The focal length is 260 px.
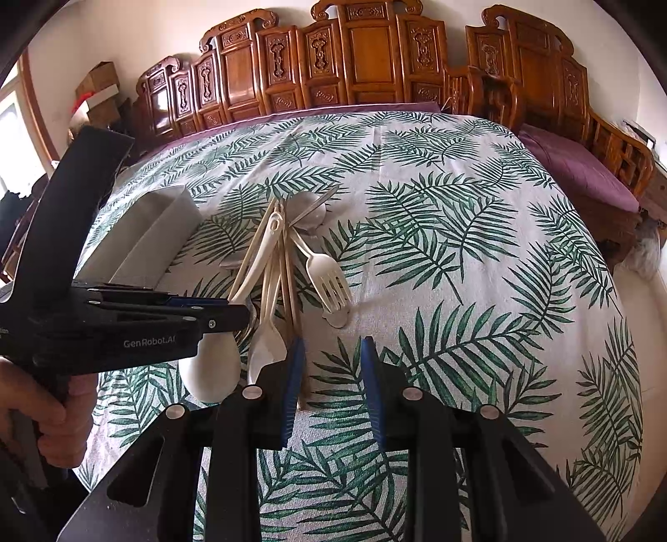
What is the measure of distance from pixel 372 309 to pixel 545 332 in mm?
148

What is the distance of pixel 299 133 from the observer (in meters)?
0.47

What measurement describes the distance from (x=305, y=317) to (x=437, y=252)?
12.9 centimetres

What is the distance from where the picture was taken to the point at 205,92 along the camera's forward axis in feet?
3.55

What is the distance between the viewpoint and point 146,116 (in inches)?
48.04

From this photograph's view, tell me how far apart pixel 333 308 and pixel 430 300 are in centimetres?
7.5

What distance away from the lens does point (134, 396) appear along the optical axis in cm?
16.3

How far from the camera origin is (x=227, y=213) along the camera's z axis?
309 millimetres

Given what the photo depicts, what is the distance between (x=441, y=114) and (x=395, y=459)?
2.055 ft

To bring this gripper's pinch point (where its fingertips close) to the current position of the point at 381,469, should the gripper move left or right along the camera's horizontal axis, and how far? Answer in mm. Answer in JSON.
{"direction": "right", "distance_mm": 28}

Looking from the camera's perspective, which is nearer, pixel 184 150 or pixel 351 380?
pixel 351 380

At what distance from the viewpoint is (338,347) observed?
17.6 cm

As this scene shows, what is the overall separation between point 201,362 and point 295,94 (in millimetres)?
1329

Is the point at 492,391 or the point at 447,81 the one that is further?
the point at 447,81

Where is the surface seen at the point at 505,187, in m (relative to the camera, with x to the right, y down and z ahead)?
(0.234, -0.127, 0.271)

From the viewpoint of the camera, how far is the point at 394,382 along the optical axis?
0.285 ft

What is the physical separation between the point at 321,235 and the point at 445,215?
133 mm

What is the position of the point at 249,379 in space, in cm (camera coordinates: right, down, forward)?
(-5.6, 6.7, 16.0)

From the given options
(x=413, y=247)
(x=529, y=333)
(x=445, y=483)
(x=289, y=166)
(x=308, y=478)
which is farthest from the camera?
(x=289, y=166)

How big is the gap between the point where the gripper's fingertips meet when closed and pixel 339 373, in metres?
0.04

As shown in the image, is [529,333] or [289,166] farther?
[289,166]

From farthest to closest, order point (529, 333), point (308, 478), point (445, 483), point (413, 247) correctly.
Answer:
point (413, 247) > point (529, 333) > point (308, 478) > point (445, 483)

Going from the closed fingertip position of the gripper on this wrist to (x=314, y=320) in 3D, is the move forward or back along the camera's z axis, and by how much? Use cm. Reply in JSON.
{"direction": "forward", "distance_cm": 6.3}

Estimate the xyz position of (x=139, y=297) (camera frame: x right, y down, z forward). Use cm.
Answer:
(-12.8, 1.0, 13.6)

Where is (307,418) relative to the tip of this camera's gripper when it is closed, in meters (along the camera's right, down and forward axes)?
(-0.017, 0.051, 0.018)

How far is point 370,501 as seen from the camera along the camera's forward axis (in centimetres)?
10.7

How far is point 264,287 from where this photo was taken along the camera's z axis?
0.667ft
